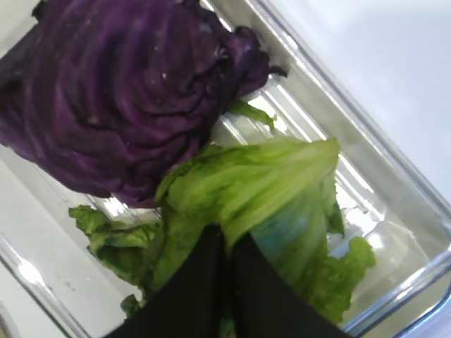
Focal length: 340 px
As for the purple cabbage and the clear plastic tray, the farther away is the clear plastic tray.
